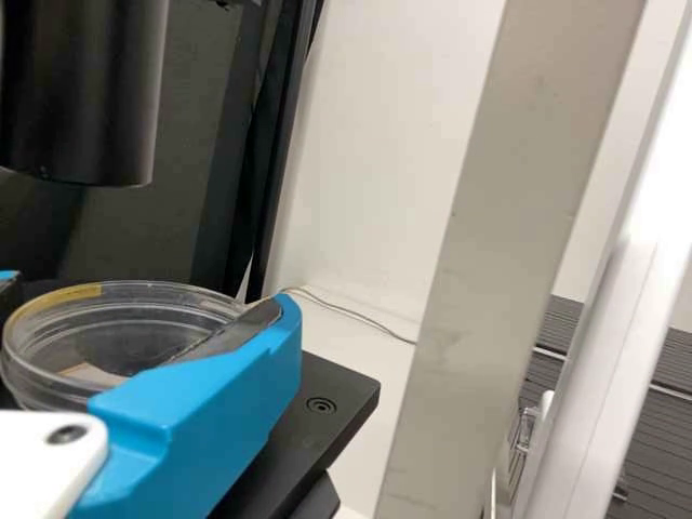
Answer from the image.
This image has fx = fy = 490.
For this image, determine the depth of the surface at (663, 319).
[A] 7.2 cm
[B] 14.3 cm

[B]

